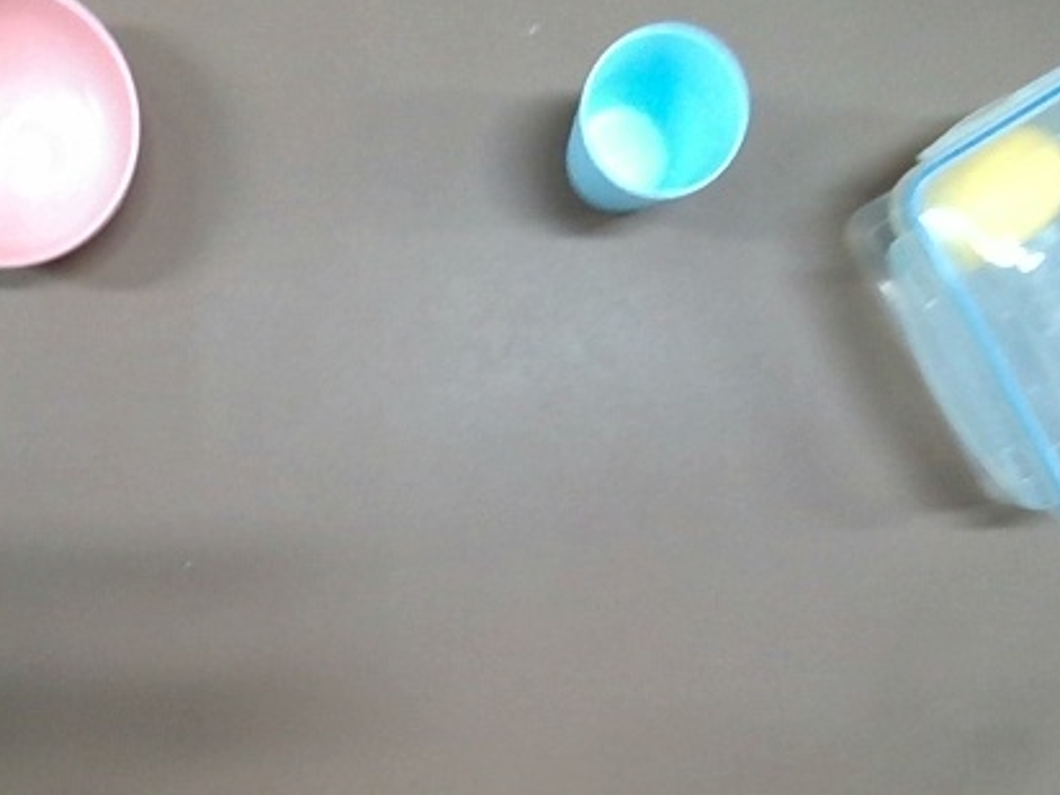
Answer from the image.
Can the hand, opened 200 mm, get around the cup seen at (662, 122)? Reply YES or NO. YES
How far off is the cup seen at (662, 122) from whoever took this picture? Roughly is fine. 52 cm
